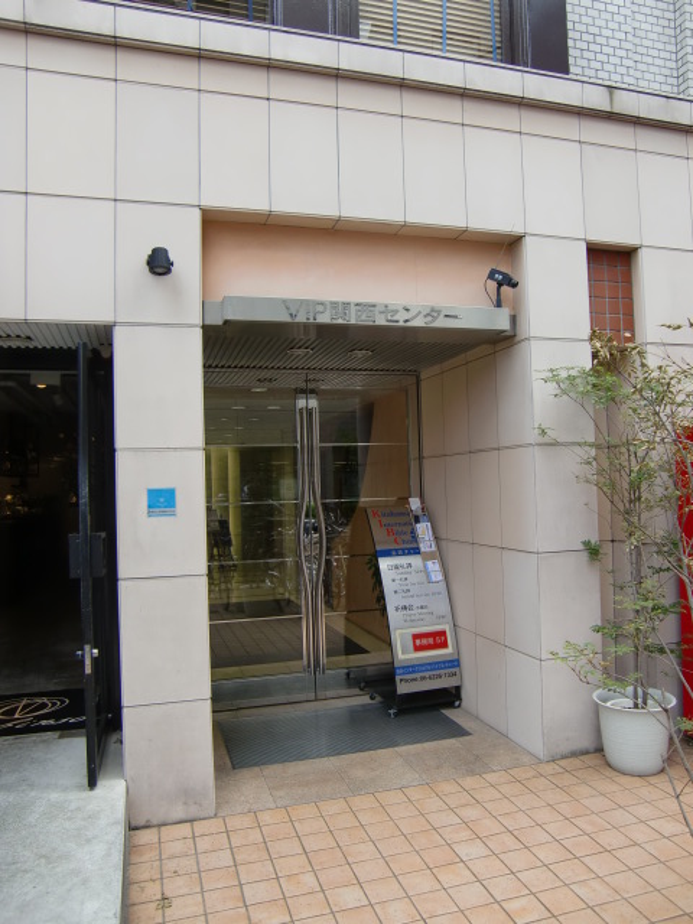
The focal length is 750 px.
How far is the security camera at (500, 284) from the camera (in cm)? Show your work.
Opposite edges: (517, 280), (495, 306)
True size ≈ 19.6 cm
Size in the image = √((517 − 495)² + (306 − 280)²) = 34 px
Distance = focal length × true size ÷ size in the image = 750 × 19.6 ÷ 34 = 432.4 cm
